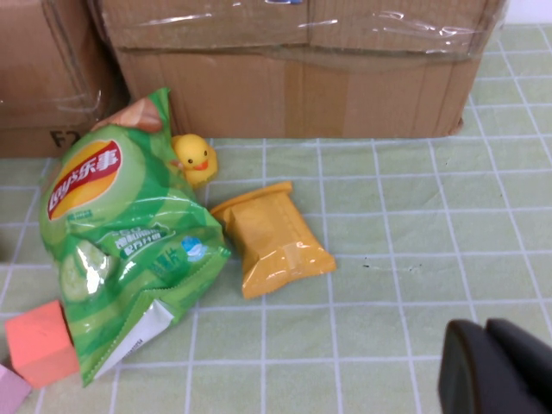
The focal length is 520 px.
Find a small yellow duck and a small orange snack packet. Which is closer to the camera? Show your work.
Small yellow duck: at (196, 155), depth ≈ 41.4 cm
Small orange snack packet: at (280, 252), depth ≈ 36.9 cm
Compare the depths: 36.9 < 41.4
Closer: small orange snack packet
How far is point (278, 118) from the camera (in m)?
0.450
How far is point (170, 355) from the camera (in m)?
0.352
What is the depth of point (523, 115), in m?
0.479
